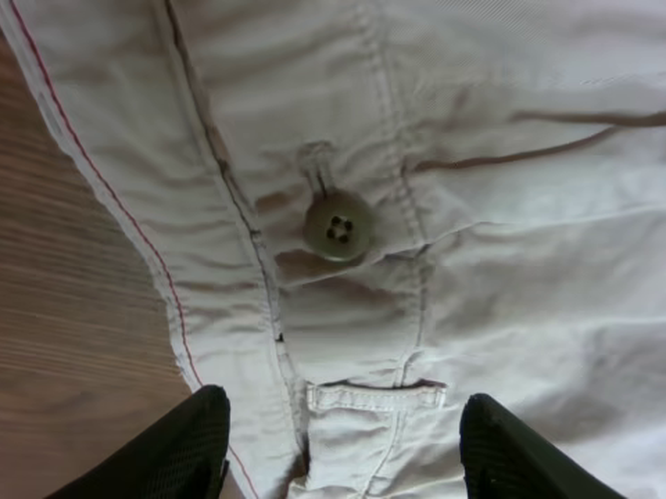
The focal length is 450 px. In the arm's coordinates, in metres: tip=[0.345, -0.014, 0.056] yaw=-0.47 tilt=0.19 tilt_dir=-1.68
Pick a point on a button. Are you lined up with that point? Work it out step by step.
Button: pixel (336, 226)
Spot straight below the gripper: (332, 239)
Error right in the image ~ 0.001 m
Error up in the image ~ 0.004 m
Image right, in the arm's axes = (cos(yaw), sin(yaw)) = (cos(-0.47), sin(-0.47)) = (0.892, -0.453)
Image up, in the arm's axes = (-sin(yaw), cos(yaw)) = (0.453, 0.892)
Move = error right * image right + error up * image up = 0.001 * (0.892, -0.453) + 0.004 * (0.453, 0.892) = (0.003, 0.003) m
Goal = tip + move = (0.345, -0.014) + (0.003, 0.003) = (0.348, -0.011) m
Length of the move = sqrt(0.003**2 + 0.003**2) = 0.004 m
Lined up (within 0.02 m)? 0.004 < 0.02, so yes
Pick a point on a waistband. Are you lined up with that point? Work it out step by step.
Waistband: pixel (215, 208)
Spot straight below the gripper: (332, 239)
Error right in the image ~ -0.036 m
Error up in the image ~ 0.011 m
Image right, in the arm's axes = (cos(yaw), sin(yaw)) = (cos(-0.47), sin(-0.47)) = (0.892, -0.453)
Image up, in the arm's axes = (-sin(yaw), cos(yaw)) = (0.453, 0.892)
Move = error right * image right + error up * image up = -0.036 * (0.892, -0.453) + 0.011 * (0.453, 0.892) = (-0.027, 0.026) m
Goal = tip + move = (0.345, -0.014) + (-0.027, 0.026) = (0.318, 0.012) m
Length of the move = sqrt((-0.027)**2 + 0.026**2) = 0.037 m
Lined up (within 0.02 m)? 0.037 >= 0.02, so no
